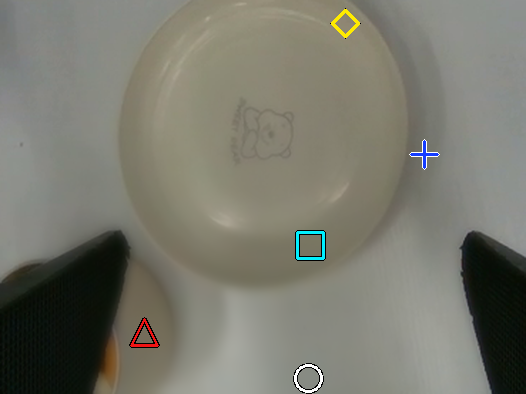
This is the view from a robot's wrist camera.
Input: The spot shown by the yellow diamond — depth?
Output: around 33.4cm
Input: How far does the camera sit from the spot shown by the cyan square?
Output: around 35.1cm
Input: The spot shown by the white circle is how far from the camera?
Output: around 36.1cm
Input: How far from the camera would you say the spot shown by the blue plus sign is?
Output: around 33.0cm
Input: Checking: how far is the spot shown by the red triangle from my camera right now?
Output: around 36.8cm
